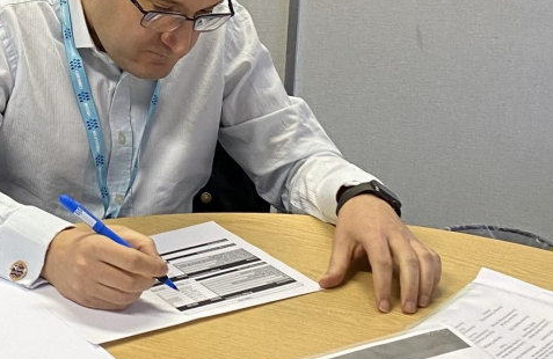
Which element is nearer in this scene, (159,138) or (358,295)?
(358,295)

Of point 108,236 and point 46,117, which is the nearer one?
point 108,236

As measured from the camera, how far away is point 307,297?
4.02 feet

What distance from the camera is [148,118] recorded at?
1511 millimetres

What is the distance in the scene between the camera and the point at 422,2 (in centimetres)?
262

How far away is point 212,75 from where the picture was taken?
61.6 inches

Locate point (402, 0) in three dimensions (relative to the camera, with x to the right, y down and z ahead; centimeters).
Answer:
(32, -46, 263)

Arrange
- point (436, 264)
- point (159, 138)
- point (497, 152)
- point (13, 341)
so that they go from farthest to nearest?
1. point (497, 152)
2. point (159, 138)
3. point (436, 264)
4. point (13, 341)

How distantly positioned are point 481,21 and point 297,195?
3.94 feet

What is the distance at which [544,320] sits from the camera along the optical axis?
1.19 m

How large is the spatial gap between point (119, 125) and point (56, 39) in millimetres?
152

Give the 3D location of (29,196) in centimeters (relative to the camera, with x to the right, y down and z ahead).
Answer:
(-36, 2, 151)

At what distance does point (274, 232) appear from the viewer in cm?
140

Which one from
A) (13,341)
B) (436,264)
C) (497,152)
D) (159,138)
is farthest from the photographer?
(497,152)

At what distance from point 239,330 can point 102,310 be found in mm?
154

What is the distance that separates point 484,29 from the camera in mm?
2577

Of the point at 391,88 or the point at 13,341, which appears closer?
the point at 13,341

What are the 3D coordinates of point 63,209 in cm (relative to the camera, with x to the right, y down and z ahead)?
(-31, 4, 151)

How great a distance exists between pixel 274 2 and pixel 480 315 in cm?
174

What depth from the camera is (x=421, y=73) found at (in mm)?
2675

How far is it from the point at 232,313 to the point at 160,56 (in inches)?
16.0

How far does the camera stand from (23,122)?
1448mm

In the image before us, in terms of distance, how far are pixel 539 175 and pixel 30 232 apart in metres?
1.72
